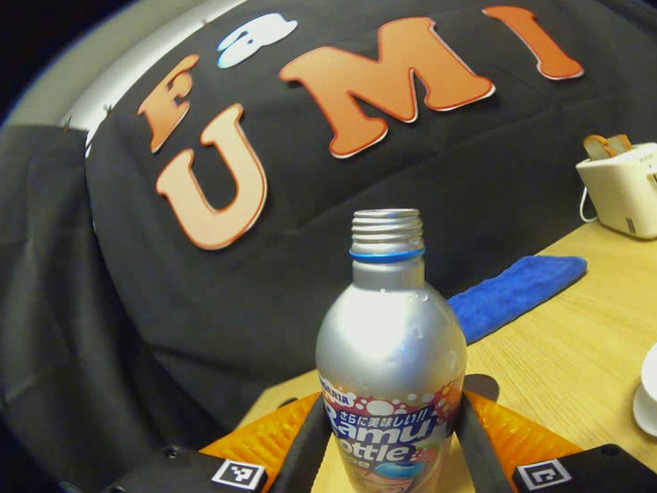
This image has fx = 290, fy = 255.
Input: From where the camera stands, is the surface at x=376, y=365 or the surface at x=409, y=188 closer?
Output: The surface at x=376, y=365.
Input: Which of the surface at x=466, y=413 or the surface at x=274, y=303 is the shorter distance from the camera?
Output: The surface at x=466, y=413.
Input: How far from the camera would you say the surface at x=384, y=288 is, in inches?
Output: Approximately 3.7 in.
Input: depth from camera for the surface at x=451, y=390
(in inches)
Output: Approximately 3.3 in.
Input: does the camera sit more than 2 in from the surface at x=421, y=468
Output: Yes.
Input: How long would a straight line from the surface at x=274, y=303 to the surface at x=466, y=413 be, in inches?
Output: Approximately 20.0 in.
